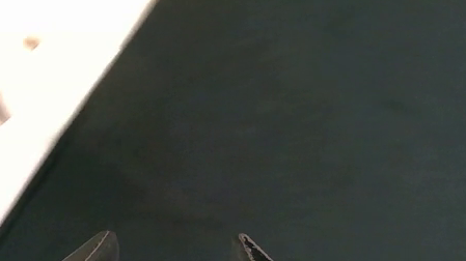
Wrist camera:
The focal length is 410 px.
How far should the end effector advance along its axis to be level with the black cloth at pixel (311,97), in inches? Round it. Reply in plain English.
In the gripper's forward direction, the gap from the tips to the black cloth at pixel (311,97) measures 5 inches.

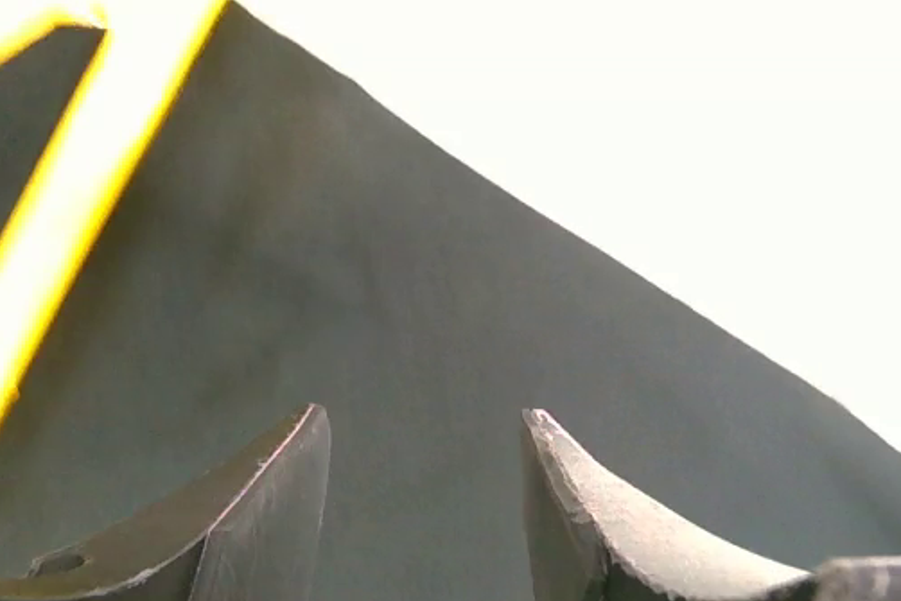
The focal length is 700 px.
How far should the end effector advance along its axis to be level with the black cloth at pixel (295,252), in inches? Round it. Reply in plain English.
In the gripper's forward direction, the gap from the tips to the black cloth at pixel (295,252) measures 3 inches.

